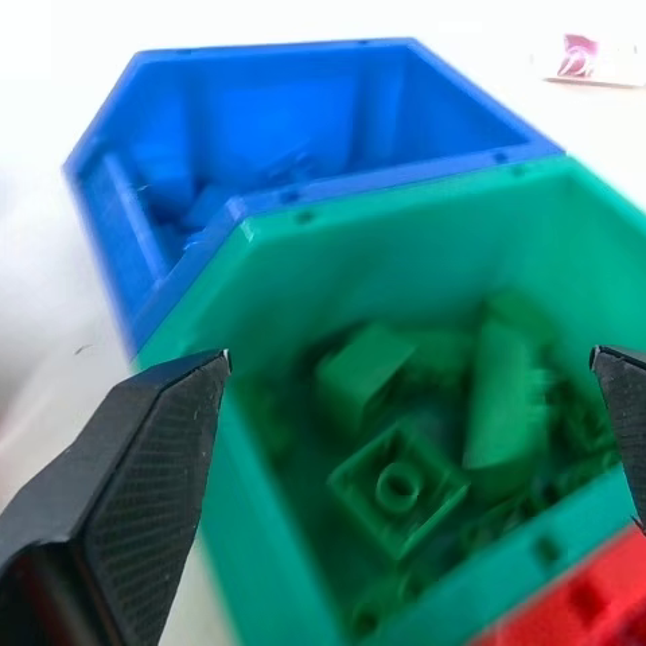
Of the red block @ (618, 599) and the green block @ (397, 485), is the red block @ (618, 599) the one that isn't nearer the camera?
a: no
b: yes
Answer:
a: no
Would the red block @ (618, 599) sit on the left once the photo is rotated through 180 degrees?
a: no
b: yes
Answer:
b: yes
Sorting objects by depth in ascending order, with depth measured from the camera, which comes last, the green block @ (397, 485) or the red block @ (618, 599)?
a: the red block
b: the green block
Answer:
b: the green block
Taking horizontal pixel position as a number rising toward the right, does the red block @ (618, 599) score lower than the green block @ (397, 485)?
a: yes
b: no
Answer:
b: no
